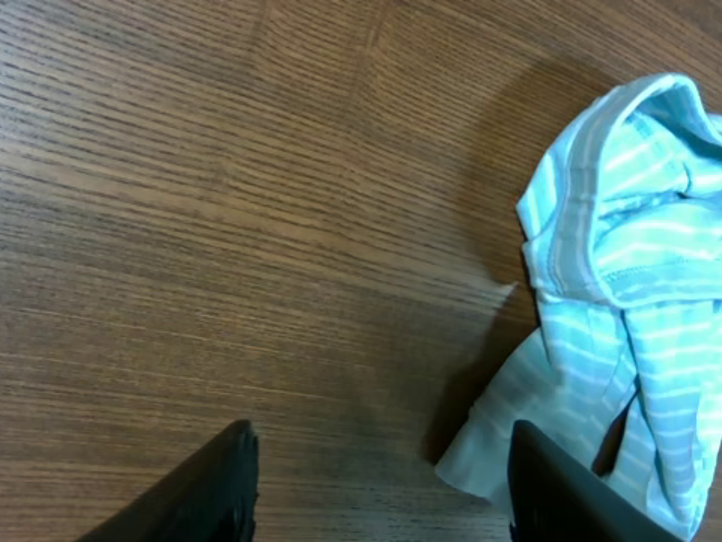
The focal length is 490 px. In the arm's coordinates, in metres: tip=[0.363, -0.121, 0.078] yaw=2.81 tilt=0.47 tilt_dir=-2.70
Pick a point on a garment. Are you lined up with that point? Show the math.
Garment: pixel (692, 220)
Spot straight below the gripper: (299, 331)
Error right in the image: about 0.168 m
Error up in the image: about 0.042 m
Image right, in the arm's axes = (cos(yaw), sin(yaw)) = (cos(2.81), sin(2.81)) = (-0.946, 0.326)
Image up, in the arm's axes = (-sin(yaw), cos(yaw)) = (-0.326, -0.946)
Move = error right * image right + error up * image up = 0.168 * (-0.946, 0.326) + 0.042 * (-0.326, -0.946) = (-0.173, 0.015) m
Target = tip + move = (0.363, -0.121) + (-0.173, 0.015) = (0.190, -0.106) m
Distance to move = sqrt((-0.173)^2 + 0.015^2) = 0.174 m
Lined up (within 0.02 m)? 0.174 >= 0.02, so no
